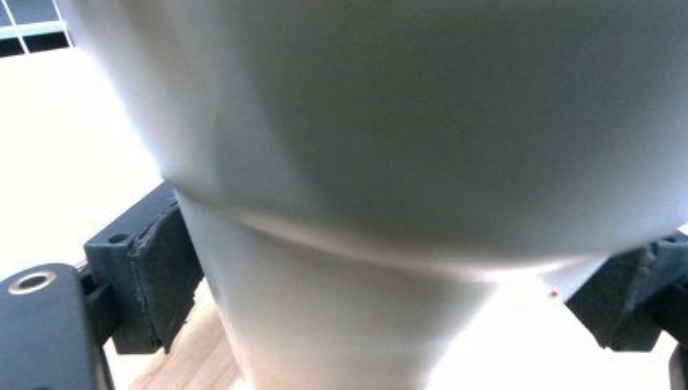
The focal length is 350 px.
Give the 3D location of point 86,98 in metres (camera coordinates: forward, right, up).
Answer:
(0.273, -0.202, 0.076)

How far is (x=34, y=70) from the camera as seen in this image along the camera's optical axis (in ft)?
0.998

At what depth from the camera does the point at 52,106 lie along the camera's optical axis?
10.20 inches

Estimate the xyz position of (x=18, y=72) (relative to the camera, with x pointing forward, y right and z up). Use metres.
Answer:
(0.300, -0.279, 0.105)

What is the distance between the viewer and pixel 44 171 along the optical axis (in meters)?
0.200

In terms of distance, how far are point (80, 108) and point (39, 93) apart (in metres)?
0.045

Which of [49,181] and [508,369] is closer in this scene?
[508,369]

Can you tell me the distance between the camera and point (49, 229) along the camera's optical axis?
167 mm

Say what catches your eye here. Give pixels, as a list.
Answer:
- cup (390, 163)

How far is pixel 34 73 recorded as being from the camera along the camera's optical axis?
30.0 centimetres

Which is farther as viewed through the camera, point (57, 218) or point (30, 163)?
point (30, 163)

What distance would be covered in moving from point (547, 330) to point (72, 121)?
0.318m

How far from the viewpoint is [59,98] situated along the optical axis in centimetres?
27.0

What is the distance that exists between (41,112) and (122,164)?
3.97 inches

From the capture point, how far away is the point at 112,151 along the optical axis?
22.1cm

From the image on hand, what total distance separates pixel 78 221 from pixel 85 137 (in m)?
0.087

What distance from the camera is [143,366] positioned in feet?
0.375

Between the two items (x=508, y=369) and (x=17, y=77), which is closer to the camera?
(x=508, y=369)
